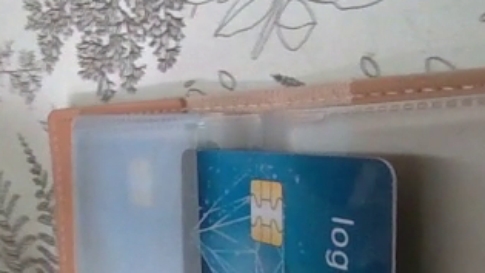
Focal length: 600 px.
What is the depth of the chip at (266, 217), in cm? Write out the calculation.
Real size ≈ 1.1 cm
Edge pixels: (266, 181), (266, 242)
Apparent size = 242 − 181 = 61 px
Distance from the camera = focal length × real size ÷ apparent size = 600 × 1.1 ÷ 61 = 10.8 cm
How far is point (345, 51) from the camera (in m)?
0.109
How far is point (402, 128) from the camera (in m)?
0.101
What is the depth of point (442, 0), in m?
0.095
